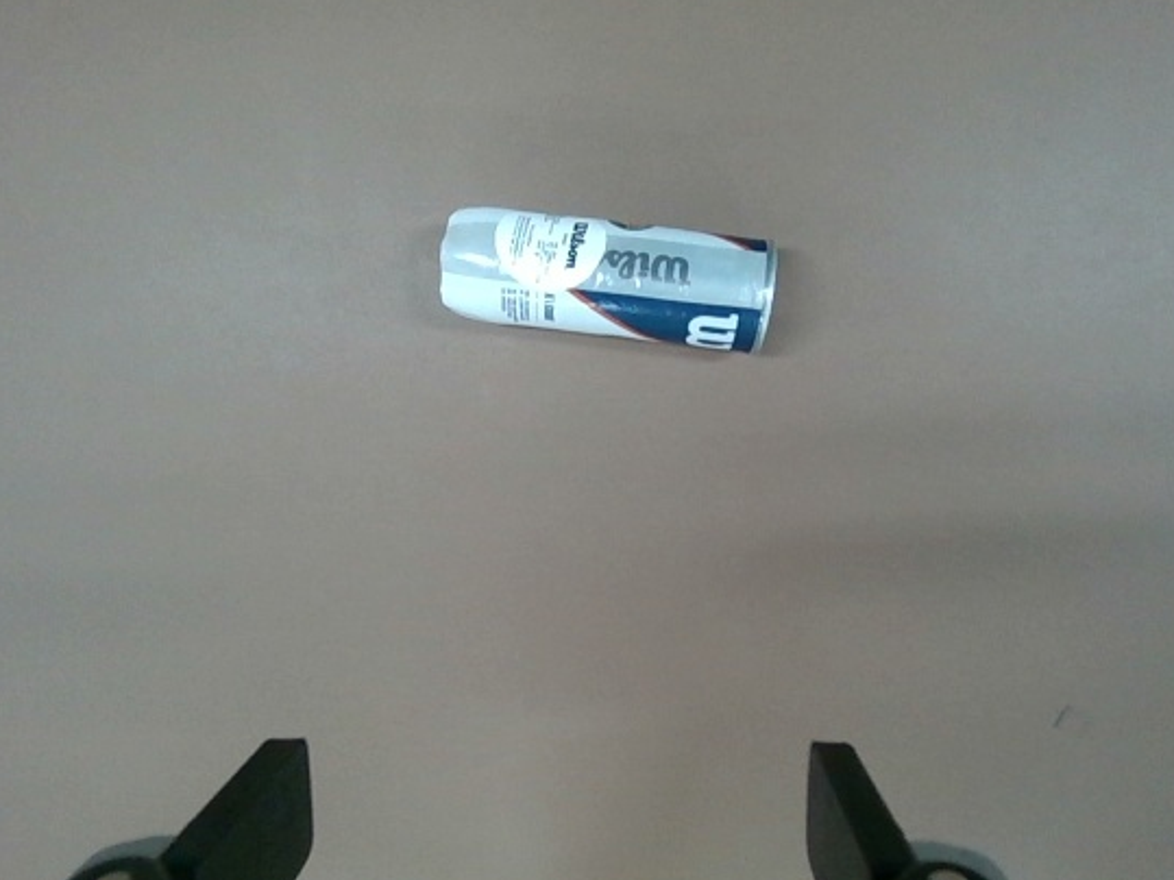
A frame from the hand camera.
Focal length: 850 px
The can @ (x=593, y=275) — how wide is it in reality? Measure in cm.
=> roughly 7.1 centimeters
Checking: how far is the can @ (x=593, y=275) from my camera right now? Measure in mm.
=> roughly 527 millimeters
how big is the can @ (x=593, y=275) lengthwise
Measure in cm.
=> roughly 21.1 centimeters
